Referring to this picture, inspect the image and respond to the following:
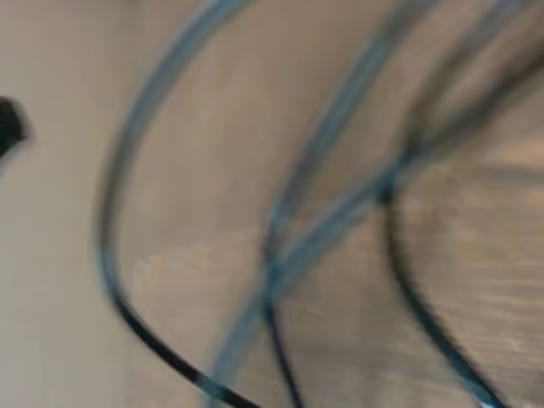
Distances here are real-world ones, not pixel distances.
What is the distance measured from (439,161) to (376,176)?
4.4 cm

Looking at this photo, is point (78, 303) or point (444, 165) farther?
point (78, 303)

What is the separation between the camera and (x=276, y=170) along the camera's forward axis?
0.380 meters

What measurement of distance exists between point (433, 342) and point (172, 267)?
415mm

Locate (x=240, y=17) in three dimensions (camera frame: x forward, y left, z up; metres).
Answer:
(0.463, 0.023, 0.137)

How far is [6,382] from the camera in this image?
29.73 inches

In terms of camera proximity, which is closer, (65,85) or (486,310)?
(486,310)

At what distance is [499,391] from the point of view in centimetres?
19.7

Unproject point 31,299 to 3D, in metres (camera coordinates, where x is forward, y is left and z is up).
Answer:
(0.783, 0.311, -0.124)

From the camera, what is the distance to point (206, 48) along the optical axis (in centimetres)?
54.2

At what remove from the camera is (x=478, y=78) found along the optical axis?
217 millimetres

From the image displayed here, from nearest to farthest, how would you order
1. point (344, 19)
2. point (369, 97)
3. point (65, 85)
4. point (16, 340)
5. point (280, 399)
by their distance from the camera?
point (369, 97), point (344, 19), point (280, 399), point (16, 340), point (65, 85)

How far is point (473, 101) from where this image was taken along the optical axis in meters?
0.219

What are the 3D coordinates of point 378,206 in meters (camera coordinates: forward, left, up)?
(0.271, -0.047, -0.002)

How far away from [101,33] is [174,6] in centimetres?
24.8

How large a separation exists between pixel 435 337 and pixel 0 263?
68.5cm

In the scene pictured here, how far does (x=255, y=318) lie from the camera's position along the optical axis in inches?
15.78

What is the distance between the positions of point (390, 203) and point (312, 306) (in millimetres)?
87

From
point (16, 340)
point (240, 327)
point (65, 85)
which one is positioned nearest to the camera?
point (240, 327)

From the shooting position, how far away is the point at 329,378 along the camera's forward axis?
0.302m

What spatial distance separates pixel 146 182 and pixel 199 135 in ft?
0.761

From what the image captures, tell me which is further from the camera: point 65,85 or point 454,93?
point 65,85

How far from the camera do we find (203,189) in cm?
53.2
